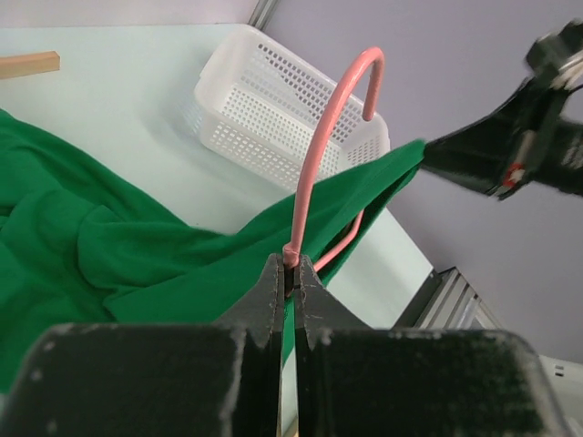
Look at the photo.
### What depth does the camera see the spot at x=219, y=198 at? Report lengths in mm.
550 millimetres.

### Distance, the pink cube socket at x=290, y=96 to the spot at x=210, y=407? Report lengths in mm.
No pink cube socket in this image.

